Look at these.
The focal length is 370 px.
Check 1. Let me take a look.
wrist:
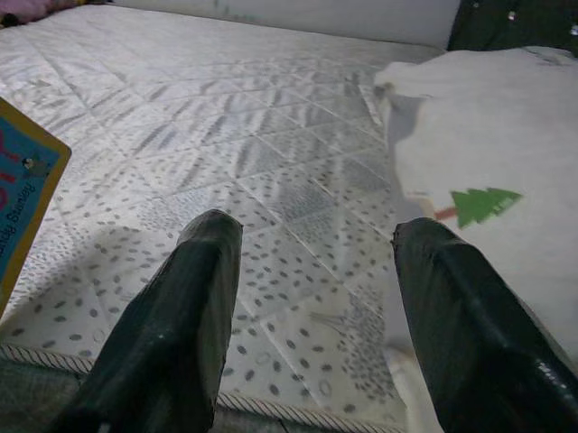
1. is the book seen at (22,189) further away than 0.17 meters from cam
Yes
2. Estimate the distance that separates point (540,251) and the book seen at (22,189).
0.382 meters
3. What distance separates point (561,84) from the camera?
0.369 meters
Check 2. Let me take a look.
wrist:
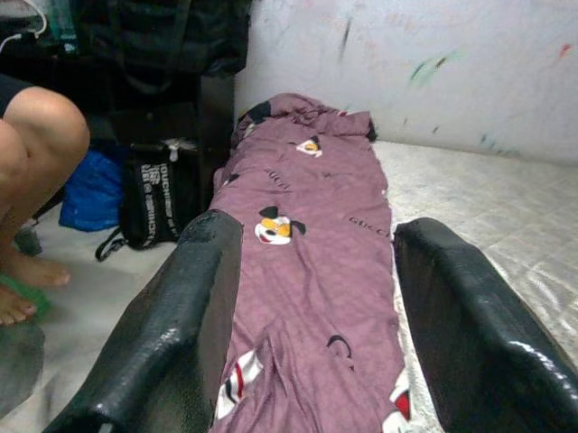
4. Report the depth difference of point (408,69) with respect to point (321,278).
0.650 meters
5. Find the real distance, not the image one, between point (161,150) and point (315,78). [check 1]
0.500 meters
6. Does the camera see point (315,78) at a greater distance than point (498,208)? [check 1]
Yes
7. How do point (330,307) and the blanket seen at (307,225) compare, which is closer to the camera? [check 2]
Point (330,307)
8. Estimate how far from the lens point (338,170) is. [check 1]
0.539 meters
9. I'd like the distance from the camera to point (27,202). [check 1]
0.296 meters
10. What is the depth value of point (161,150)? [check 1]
0.525 meters
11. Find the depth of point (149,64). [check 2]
1.014 meters
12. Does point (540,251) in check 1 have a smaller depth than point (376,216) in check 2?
Yes
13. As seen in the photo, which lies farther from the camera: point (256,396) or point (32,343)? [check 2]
Point (32,343)
